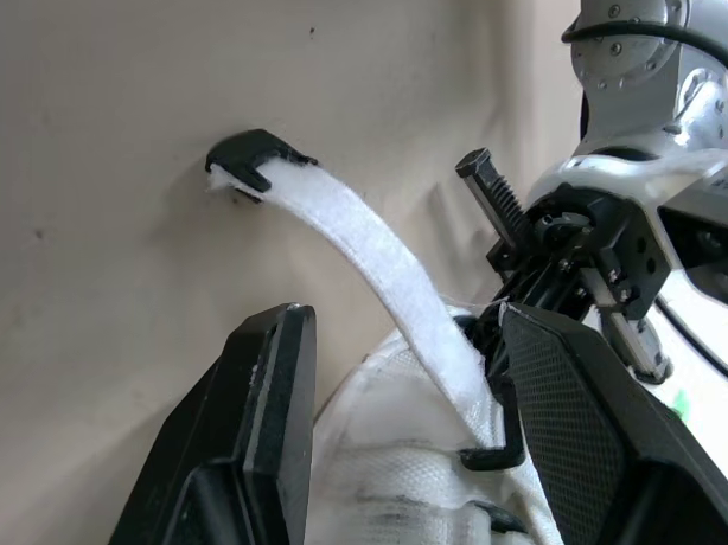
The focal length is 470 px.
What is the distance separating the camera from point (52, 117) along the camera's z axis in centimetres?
9.3

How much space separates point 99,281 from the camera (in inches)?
3.95

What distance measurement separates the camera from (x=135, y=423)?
0.351ft

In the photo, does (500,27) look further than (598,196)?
Yes

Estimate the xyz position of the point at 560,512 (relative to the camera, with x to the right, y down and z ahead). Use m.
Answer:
(0.032, 0.039, 0.075)

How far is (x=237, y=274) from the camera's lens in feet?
0.42

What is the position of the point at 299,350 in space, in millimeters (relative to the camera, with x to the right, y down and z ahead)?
(-11, 13, 77)

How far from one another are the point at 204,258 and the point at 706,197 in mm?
170

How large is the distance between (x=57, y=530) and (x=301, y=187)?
0.09m

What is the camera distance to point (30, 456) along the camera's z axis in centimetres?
9.1

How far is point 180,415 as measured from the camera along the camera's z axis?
0.211 feet

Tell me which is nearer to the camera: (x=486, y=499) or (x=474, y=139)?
(x=486, y=499)

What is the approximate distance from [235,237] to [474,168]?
102 mm

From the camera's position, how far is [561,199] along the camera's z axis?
19.7cm

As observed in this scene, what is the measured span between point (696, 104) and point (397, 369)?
0.595 ft

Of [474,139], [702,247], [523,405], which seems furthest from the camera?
[474,139]

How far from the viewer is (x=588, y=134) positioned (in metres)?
0.25

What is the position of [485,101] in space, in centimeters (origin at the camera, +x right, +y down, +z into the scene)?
(7.0, -9.9, 27.0)

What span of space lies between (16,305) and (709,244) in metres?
0.21

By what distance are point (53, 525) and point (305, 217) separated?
0.280ft

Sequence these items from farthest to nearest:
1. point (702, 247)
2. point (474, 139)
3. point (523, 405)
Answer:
point (474, 139)
point (702, 247)
point (523, 405)

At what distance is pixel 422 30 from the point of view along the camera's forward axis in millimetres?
214
